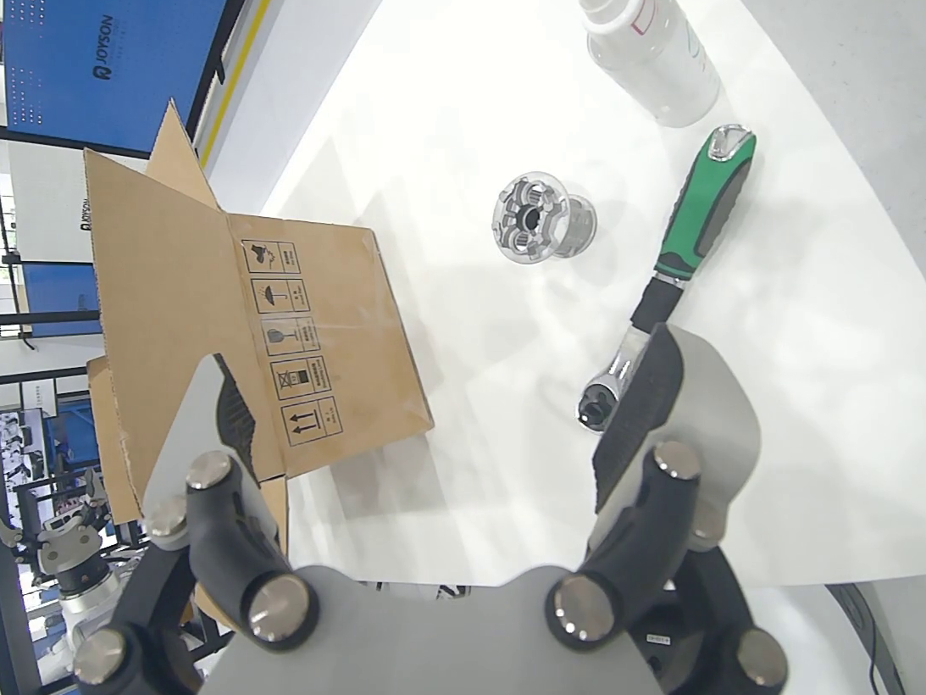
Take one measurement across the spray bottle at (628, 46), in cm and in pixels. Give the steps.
Real size ≈ 4.4 cm
Edges: (597, 65), (684, 12)
Size in the image = √((684 - 597)² + (65 - 12)²) = 102 px
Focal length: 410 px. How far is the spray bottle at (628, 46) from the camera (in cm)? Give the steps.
Distance = focal length × real size / size in the image = 410 × 4.4 / 102 = 17.7 cm
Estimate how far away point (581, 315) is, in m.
0.304
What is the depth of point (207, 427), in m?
0.091
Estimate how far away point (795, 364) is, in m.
0.215
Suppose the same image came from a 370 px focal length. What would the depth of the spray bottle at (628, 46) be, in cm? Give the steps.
Distance = focal length × real size / size in the image = 370 × 4.4 / 102 = 16.0 cm
